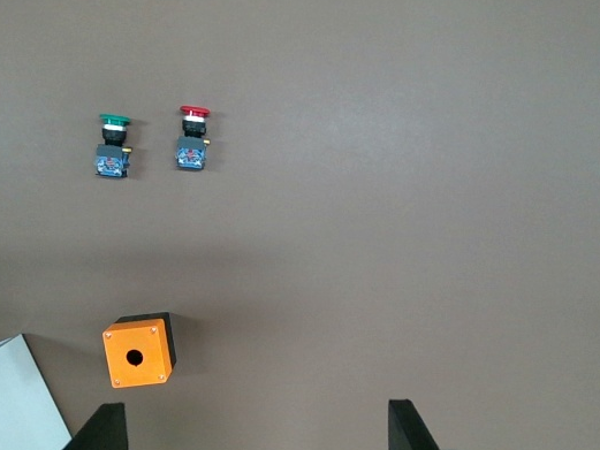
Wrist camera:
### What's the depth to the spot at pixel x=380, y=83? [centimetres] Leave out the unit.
60.0

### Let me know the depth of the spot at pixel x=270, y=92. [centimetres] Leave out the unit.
59.5

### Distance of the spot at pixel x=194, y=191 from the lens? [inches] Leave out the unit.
23.7

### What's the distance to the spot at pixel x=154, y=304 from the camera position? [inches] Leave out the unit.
24.2

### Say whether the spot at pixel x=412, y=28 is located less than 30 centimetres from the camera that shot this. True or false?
false

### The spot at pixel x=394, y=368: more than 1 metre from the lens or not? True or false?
false

